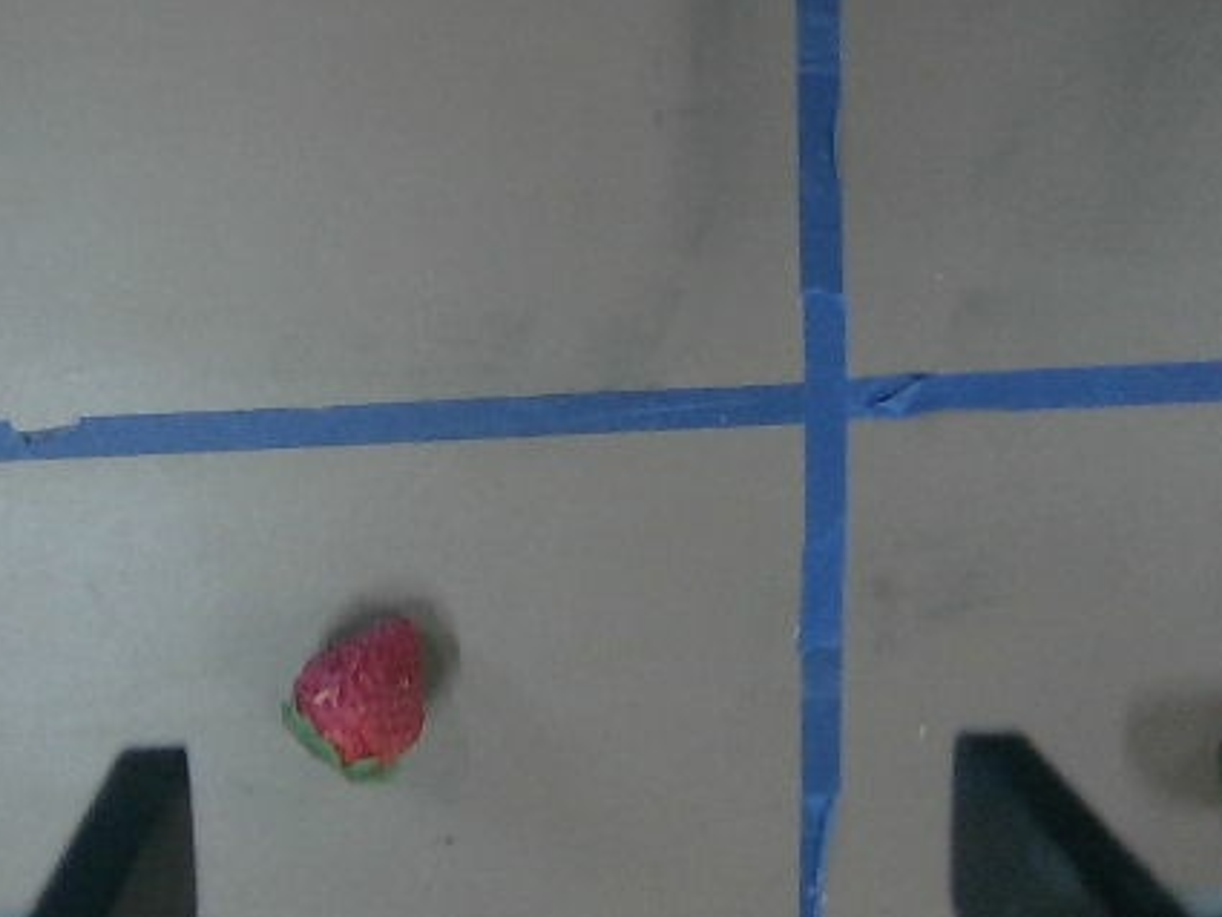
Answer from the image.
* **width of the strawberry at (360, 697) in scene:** 0.04 metres
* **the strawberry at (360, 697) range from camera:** 0.30 metres
